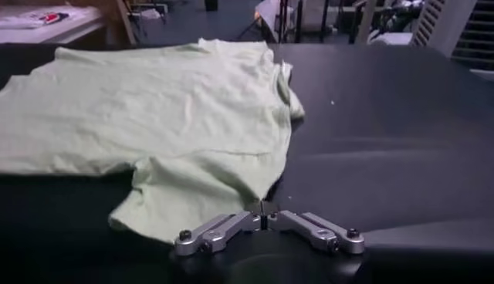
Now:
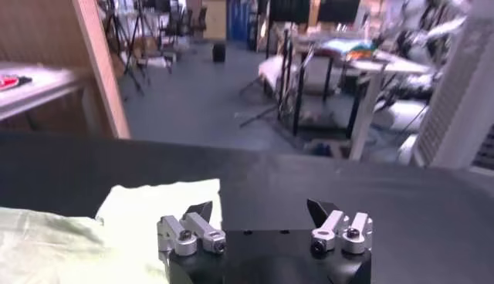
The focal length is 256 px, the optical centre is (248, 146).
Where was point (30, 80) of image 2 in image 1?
[67, 15]
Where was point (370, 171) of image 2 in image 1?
[360, 47]
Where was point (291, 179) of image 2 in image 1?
[303, 54]
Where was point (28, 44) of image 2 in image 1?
out of view
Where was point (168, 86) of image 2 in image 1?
[165, 37]
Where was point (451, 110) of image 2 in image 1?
[434, 20]
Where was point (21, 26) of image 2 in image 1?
out of view
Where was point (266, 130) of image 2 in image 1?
hidden
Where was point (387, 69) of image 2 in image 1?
out of view
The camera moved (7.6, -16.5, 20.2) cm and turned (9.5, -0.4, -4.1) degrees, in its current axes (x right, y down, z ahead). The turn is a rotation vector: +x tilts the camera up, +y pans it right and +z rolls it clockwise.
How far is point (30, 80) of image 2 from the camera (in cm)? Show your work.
In image 1: (67, 15)
Lens distortion: small
With the camera's turn undone = (67, 15) rotated by (-9.5, 0.4, 4.1) degrees = (90, 54)
Parallax in x = 90 - 30 = 60 px
Pixels from centre = 90 - 248 = -158 px
Depth = (focal length × move right - pixels from centre × move ahead) / parallax = (256 × 7.6 - (-158) × 20.2) / 60 = (1945.6 - (-3191.6)) / 60 = 5137.2 / 60 = 85.6 cm
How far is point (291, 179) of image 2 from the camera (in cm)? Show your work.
In image 1: (303, 54)
Lens distortion: small
With the camera's turn undone = (303, 54) rotated by (-9.5, 0.4, 4.1) degrees = (307, 103)
Parallax in y = 103 - 179 = -76 px
Pixels from centre = 103 - 146 = -43 px
Depth = (focal length × move down - pixels from centre × move ahead) / parallax = (256 × (-16.5) - (-43) × 20.2) / (-76) = (-4224 - (-868.6)) / (-76) = -3355.4 / (-76) = 44.1 cm
